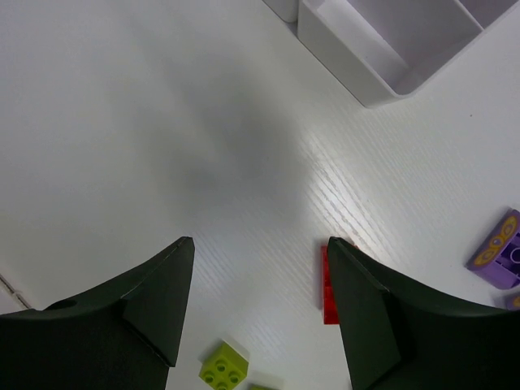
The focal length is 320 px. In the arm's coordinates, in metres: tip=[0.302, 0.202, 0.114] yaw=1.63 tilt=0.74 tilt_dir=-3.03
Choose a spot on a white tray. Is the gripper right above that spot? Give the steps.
White tray: at (383, 48)
Where the gripper would land: (269, 206)
Gap right in the picture ≈ 0.092 m
Gap up in the picture ≈ 0.128 m
Picture right, in the arm's axes = (cos(yaw), sin(yaw)) = (cos(1.63), sin(1.63)) = (-0.059, 0.998)
Picture up, in the arm's axes = (-sin(yaw), cos(yaw)) = (-0.998, -0.059)
Move = gap right × picture right + gap up × picture up = 0.092 × (-0.059, 0.998) + 0.128 × (-0.998, -0.059) = (-0.133, 0.084) m
Target = tip + move = (0.302, 0.202) + (-0.133, 0.084) = (0.169, 0.286) m
Distance to move = √((-0.133)² + 0.084²) = 0.157 m
Lined up (within 0.02 m)? 0.157 ≥ 0.02, so no
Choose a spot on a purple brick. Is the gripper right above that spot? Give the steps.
Purple brick: at (496, 263)
Where the gripper would land: (269, 206)
Gap right in the picture ≈ 0.185 m
Gap up in the picture ≈ -0.044 m
Picture right, in the arm's axes = (cos(yaw), sin(yaw)) = (cos(1.63), sin(1.63)) = (-0.059, 0.998)
Picture up, in the arm's axes = (-sin(yaw), cos(yaw)) = (-0.998, -0.059)
Move = gap right × picture right + gap up × picture up = 0.185 × (-0.059, 0.998) + (-0.044) × (-0.998, -0.059) = (0.033, 0.187) m
Target = tip + move = (0.302, 0.202) + (0.033, 0.187) = (0.335, 0.389) m
Distance to move = √(0.033² + 0.187²) = 0.190 m
Lined up (within 0.02 m)? 0.190 ≥ 0.02, so no
